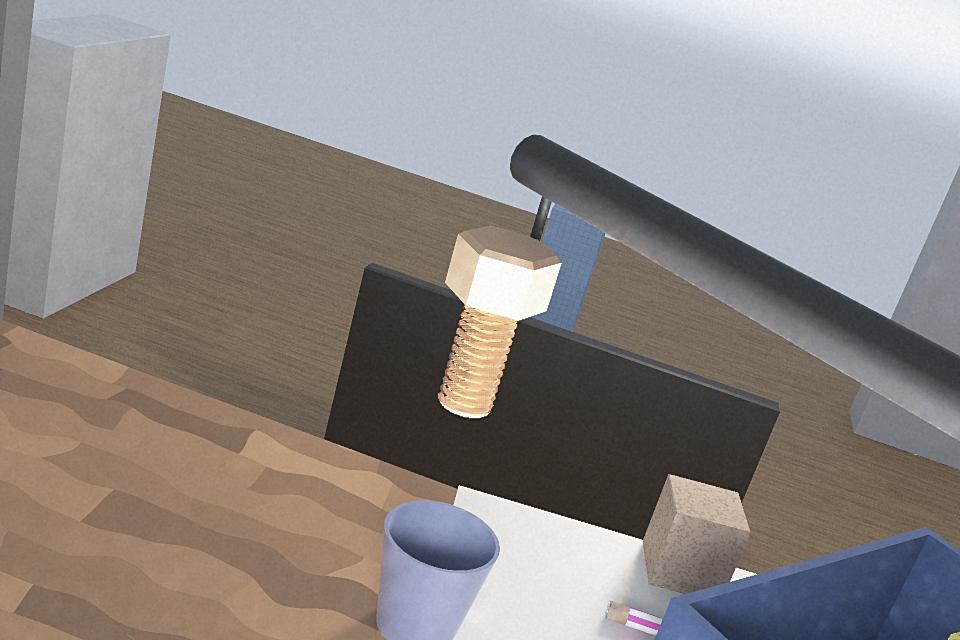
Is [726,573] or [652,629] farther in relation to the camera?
[726,573]

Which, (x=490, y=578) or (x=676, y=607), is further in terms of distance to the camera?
(x=490, y=578)

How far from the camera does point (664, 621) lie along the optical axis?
2.188 feet

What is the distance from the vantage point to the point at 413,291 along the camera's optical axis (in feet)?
7.108

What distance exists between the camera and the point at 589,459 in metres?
2.190

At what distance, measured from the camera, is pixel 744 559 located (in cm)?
282.2

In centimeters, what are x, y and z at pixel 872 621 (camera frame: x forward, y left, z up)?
(85.2, -31.5, -24.2)

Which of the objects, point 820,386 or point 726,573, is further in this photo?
point 820,386

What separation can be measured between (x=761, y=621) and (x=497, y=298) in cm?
59.9

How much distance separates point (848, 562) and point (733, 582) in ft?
0.412

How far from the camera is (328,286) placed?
3.781 m

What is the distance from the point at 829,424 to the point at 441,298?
2.188 m

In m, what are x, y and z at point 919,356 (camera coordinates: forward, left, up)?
(0.155, -0.064, -0.005)

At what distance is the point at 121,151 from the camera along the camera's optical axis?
3.118m

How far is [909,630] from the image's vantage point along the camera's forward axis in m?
0.851

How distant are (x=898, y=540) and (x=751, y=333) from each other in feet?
12.509

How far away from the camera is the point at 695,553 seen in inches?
34.30
